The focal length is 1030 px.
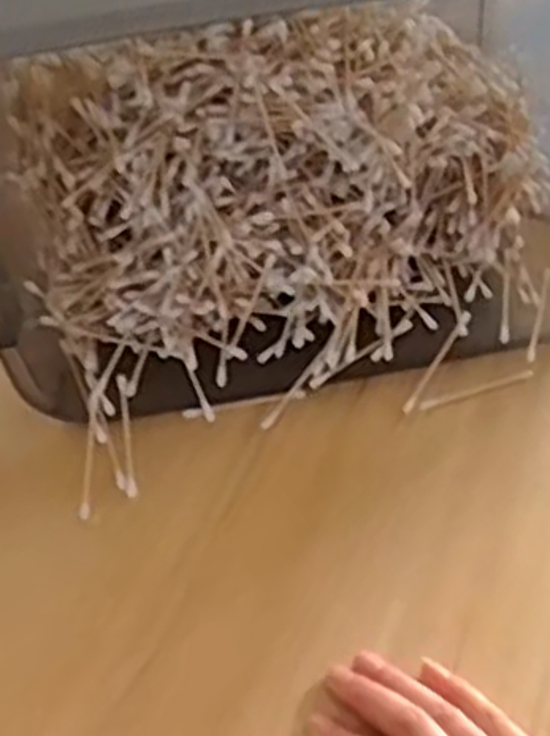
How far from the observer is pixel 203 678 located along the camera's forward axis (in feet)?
1.74

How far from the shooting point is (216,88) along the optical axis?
0.57 metres

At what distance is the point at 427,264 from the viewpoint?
644 mm

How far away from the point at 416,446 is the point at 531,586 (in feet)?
0.33

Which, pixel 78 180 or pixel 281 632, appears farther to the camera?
pixel 78 180

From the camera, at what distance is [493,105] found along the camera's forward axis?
0.64 metres

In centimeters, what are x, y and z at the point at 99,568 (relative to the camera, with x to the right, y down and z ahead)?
(-9.3, 10.6, 56.5)

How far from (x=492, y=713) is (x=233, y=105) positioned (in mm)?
340

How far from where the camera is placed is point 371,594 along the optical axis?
54.7 centimetres

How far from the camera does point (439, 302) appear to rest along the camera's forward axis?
0.63 metres

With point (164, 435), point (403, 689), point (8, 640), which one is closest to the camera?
point (403, 689)

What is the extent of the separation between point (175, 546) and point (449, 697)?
0.17 metres

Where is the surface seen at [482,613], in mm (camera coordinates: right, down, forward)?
(107, 126, 540)

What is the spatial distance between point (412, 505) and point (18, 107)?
0.32m

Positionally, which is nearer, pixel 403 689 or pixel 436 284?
pixel 403 689

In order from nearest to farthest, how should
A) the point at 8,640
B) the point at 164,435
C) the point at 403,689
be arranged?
the point at 403,689 → the point at 8,640 → the point at 164,435

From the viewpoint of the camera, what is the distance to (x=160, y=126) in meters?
0.57

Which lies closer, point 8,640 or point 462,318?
point 8,640

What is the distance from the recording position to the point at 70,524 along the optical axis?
1.888 feet

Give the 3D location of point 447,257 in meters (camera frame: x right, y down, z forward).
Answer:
(0.109, -0.070, 0.645)

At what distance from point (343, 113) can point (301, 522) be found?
0.23m

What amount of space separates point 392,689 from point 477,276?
0.26 metres

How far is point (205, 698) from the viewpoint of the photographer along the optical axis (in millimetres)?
524
